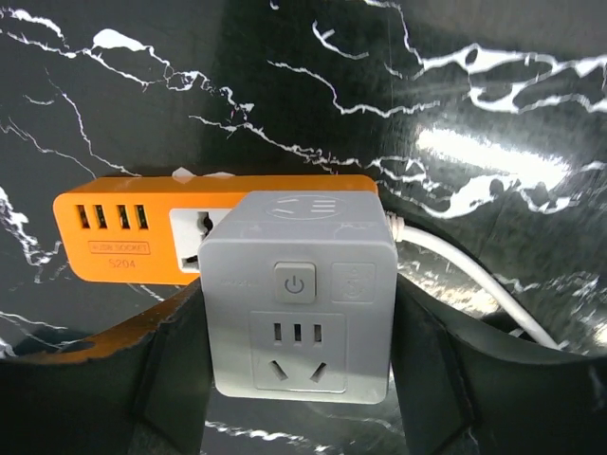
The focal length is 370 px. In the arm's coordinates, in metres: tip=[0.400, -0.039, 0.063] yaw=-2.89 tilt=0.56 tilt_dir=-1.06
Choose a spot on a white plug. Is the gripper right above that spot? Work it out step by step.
White plug: pixel (298, 264)
Where the gripper would land: (302, 279)
Error right in the picture ≈ 0.005 m
Error up in the picture ≈ 0.023 m
Picture right, in the arm's axes = (cos(yaw), sin(yaw)) = (cos(-2.89), sin(-2.89)) = (-0.969, -0.249)
Picture up, in the arm's axes = (-sin(yaw), cos(yaw)) = (0.249, -0.969)
Move = error right × picture right + error up × picture up = 0.005 × (-0.969, -0.249) + 0.023 × (0.249, -0.969) = (0.001, -0.024) m
New position = tip + move = (0.400, -0.039) + (0.001, -0.024) = (0.401, -0.063) m
Length of the move = √(0.001² + (-0.024)²) = 0.024 m
Lined up (within 0.02 m)? 0.024 ≥ 0.02, so no
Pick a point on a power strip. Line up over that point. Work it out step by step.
Power strip: pixel (131, 229)
Where the gripper would land: (302, 279)
Error right in the picture ≈ -0.087 m
Error up in the picture ≈ 0.010 m
Picture right, in the arm's axes = (cos(yaw), sin(yaw)) = (cos(-2.89), sin(-2.89)) = (-0.969, -0.249)
Picture up, in the arm's axes = (-sin(yaw), cos(yaw)) = (0.249, -0.969)
Move = error right × picture right + error up × picture up = -0.087 × (-0.969, -0.249) + 0.010 × (0.249, -0.969) = (0.087, 0.012) m
New position = tip + move = (0.400, -0.039) + (0.087, 0.012) = (0.487, -0.027) m
Length of the move = √(0.087² + 0.012²) = 0.088 m
Lined up before the move (within 0.02 m)? 0.088 ≥ 0.02, so no
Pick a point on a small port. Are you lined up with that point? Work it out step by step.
Small port: pixel (98, 208)
Where the gripper would land: (302, 279)
Error right in the picture ≈ -0.104 m
Error up in the picture ≈ 0.021 m
Picture right, in the arm's axes = (cos(yaw), sin(yaw)) = (cos(-2.89), sin(-2.89)) = (-0.969, -0.249)
Picture up, in the arm's axes = (-sin(yaw), cos(yaw)) = (0.249, -0.969)
Move = error right × picture right + error up × picture up = -0.104 × (-0.969, -0.249) + 0.021 × (0.249, -0.969) = (0.106, 0.006) m
New position = tip + move = (0.400, -0.039) + (0.106, 0.006) = (0.506, -0.033) m
Length of the move = √(0.106² + 0.006²) = 0.106 m
Lined up (within 0.02 m)? 0.106 ≥ 0.02, so no
